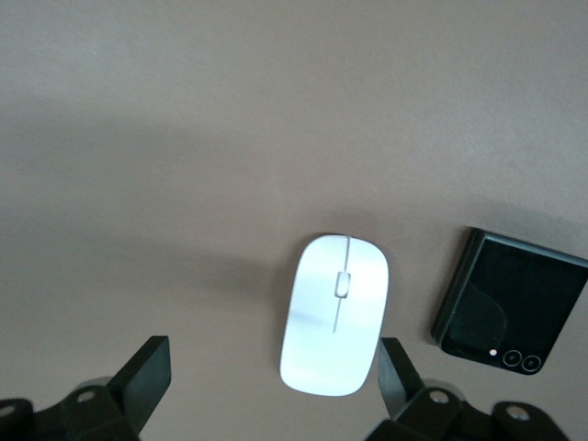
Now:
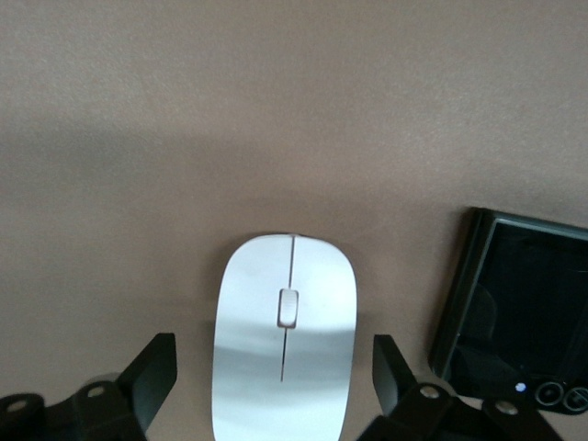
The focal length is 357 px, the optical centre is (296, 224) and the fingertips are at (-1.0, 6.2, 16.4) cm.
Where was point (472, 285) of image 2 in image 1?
[465, 280]
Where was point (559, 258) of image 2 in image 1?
[525, 266]
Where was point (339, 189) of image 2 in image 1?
[381, 207]
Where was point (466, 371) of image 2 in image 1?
[455, 338]
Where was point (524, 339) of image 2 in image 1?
[497, 319]
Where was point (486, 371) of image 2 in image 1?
[470, 340]
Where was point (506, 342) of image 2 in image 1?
[485, 320]
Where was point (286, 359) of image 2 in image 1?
[338, 320]
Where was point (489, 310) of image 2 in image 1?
[475, 298]
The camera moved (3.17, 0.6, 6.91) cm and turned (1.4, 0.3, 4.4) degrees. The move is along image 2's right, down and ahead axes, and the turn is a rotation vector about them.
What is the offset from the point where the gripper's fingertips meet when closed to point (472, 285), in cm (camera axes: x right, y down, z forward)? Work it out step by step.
Same point in image 1: (465, 280)
Lens distortion: small
Corrected for the turn = (465, 280) rotated by (-1.4, -0.3, -4.4) degrees = (467, 276)
Parallax in y = 276 - 285 = -9 px, too small to triangulate
Estimated depth ~ 14.6 cm
Right of the camera = (x - centre x) * depth / focal length = (472 - 296) * 14.6 / 357 = 7.2 cm
Down from the camera = (y - centre y) * depth / focal length = (285 - 224) * 14.6 / 357 = 2.5 cm
Offset = (right, down, depth) - fingertips = (7.2, 2.5, 14.6) - (-1.0, 6.2, 16.4) = (8.2, -3.7, -1.8) cm
Would closing now pinch that exact spot? no
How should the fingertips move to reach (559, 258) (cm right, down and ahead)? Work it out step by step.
Same point in image 1: (525, 266)
Lens distortion: small
Corrected for the turn = (525, 266) rotated by (-1.4, -0.3, -4.4) degrees = (526, 257)
Parallax in x = 526 - 559 = -33 px
Pixels from centre = 526 - 296 = 230 px
Depth = (focal length * move right - pixels from centre * move ahead) / parallax = (357 * 3.17 - 230 * 6.91) / (-33) = (1131.69 - 1589.3) / (-33) = -457.61 / (-33) = 13.9 cm
Right of the camera = (x - centre x) * depth / focal length = (559 - 296) * 13.9 / 357 = 10.2 cm
Down from the camera = (y - centre y) * depth / focal length = (258 - 224) * 13.9 / 357 = 1.3 cm
Offset = (right, down, depth) - fingertips = (10.2, 1.3, 13.9) - (-1.0, 6.2, 16.4) = (11.2, -4.9, -2.5) cm
Would closing now pinch that exact spot? no
